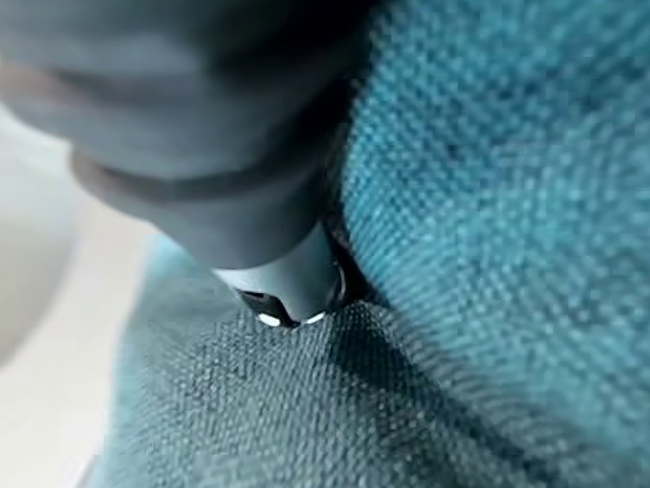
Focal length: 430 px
how far away is point column 533, row 253 from point column 600, row 145
Answer in centimetres. No need to be exact.
Answer: ~2 cm
how far away is point column 528, row 418 from point column 535, row 202
Answer in centimetres. No need to be exact.
Answer: ~4 cm
how far away is point column 520, row 481 from point column 350, row 109
Answer in centimetres. No need to be exact.
Answer: ~8 cm
